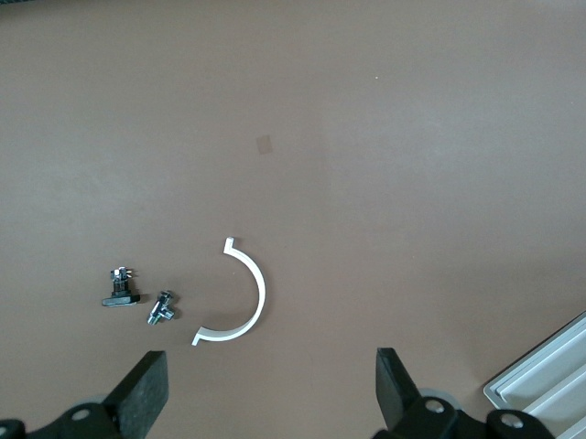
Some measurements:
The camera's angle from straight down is 4°.
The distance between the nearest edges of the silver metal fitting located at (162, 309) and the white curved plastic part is 5 cm.
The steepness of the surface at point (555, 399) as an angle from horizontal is 58°.
